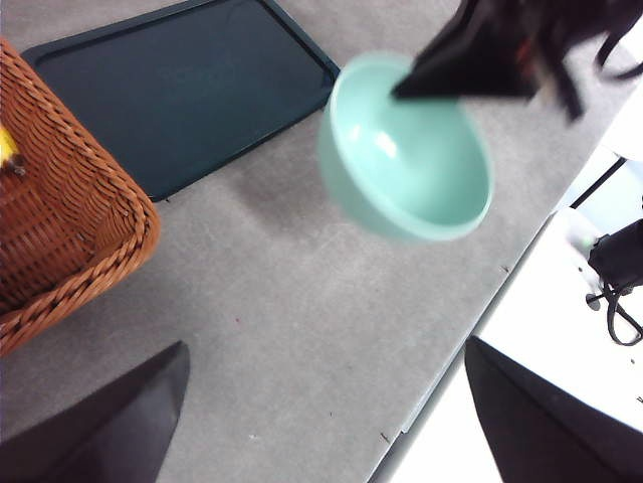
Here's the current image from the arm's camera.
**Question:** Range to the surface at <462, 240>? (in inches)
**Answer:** 18.2 in

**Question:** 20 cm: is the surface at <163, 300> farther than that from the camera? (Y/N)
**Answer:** Y

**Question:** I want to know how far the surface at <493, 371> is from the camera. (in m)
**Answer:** 0.101 m

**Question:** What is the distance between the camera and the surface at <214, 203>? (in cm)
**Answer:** 37.6 cm

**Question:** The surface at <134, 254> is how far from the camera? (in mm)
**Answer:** 272 mm

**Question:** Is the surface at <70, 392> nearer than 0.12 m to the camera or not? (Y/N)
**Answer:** N

